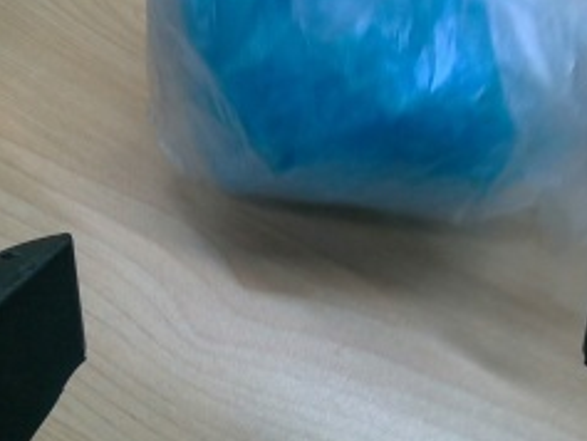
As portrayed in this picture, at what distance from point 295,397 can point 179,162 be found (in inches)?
3.80

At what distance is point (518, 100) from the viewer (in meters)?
0.155

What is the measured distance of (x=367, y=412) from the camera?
182 millimetres

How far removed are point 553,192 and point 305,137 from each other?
3.39 inches

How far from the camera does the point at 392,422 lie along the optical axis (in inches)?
7.12

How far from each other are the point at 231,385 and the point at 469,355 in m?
0.086

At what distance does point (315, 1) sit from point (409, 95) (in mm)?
37

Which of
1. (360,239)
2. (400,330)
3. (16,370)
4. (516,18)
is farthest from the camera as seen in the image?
(360,239)

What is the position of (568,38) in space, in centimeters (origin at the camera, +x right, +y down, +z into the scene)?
(7.7, -5.1, 15.1)

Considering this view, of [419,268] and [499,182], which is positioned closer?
[499,182]

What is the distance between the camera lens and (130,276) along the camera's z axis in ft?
0.677

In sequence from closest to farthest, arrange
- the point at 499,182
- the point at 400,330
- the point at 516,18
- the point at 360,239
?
the point at 516,18 → the point at 499,182 → the point at 400,330 → the point at 360,239

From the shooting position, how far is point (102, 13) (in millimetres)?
289

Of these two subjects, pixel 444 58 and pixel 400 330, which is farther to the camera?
pixel 400 330

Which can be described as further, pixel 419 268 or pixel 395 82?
pixel 419 268

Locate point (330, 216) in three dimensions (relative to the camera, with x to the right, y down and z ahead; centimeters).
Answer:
(1.5, -0.2, 22.4)

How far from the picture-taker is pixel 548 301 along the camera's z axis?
20.7 cm

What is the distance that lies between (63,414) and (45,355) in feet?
0.394

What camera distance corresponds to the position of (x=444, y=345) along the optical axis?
196 millimetres

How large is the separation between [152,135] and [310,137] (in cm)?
10.8

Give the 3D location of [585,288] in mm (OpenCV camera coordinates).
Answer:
(113, 26, 210)

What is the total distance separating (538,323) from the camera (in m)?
0.202

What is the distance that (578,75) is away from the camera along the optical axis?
15.3 centimetres
